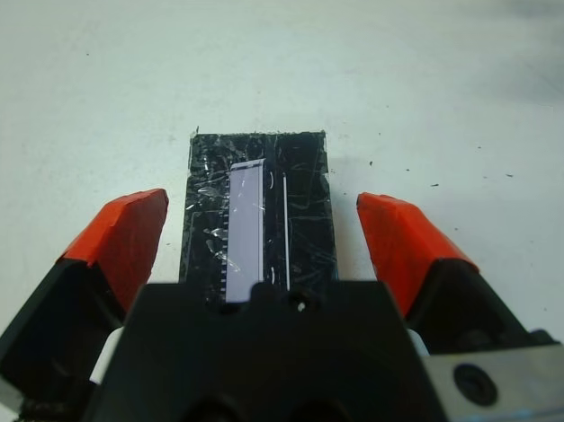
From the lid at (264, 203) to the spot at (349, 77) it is 12.0 cm.
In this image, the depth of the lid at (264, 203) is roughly 11.1 cm.
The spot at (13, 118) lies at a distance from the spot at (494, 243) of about 30.0 cm.
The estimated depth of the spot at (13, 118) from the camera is 17.6 cm.
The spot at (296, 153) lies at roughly 12.2 cm from the camera.
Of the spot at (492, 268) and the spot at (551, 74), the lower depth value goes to the spot at (492, 268).
